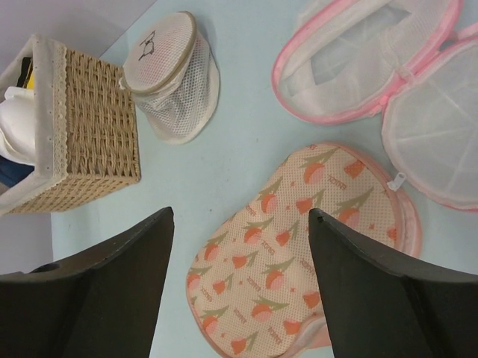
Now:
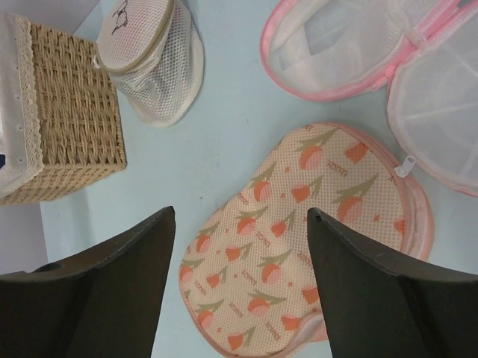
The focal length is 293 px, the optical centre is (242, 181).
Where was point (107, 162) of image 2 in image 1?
[123, 175]
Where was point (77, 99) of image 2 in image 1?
[100, 116]
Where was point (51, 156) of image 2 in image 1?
[74, 166]
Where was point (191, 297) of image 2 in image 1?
[197, 303]
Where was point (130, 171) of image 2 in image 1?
[143, 185]
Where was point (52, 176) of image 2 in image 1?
[72, 185]
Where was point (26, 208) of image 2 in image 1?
[37, 218]
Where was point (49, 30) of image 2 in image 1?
[81, 55]
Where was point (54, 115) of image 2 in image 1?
[80, 129]
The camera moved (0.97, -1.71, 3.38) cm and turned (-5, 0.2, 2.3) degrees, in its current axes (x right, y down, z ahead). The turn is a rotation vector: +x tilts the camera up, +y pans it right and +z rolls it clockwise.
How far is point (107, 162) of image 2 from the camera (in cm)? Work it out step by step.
Match in image 1: (123, 175)
Lens distortion: small
Without the rotation = (123, 175) rotated by (5, -0.2, -2.3) degrees = (121, 154)
Disparity in x = 121 − 107 = 14 px
Pixels from centre = 121 − 242 = -121 px
Depth = (focal length × move right − pixels from centre × move ahead) ÷ disparity = (293 × 0.97 − (-121) × 3.38) ÷ 14 = (284.21 − (-408.98)) ÷ 14 = 693.19 ÷ 14 = 49.5 cm
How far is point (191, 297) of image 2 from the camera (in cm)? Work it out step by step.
Match in image 1: (197, 303)
Lens distortion: small
Without the rotation = (197, 303) rotated by (5, -0.2, -2.3) degrees = (202, 276)
Disparity in y = 276 − 297 = -21 px
Pixels from centre = 276 − 181 = 95 px
Depth = (focal length × move down − pixels from centre × move ahead) ÷ disparity = (293 × (-1.71) − 95 × 3.38) ÷ (-21) = (-501.03 − 321.1) ÷ (-21) = -822.13 ÷ (-21) = 39.1 cm
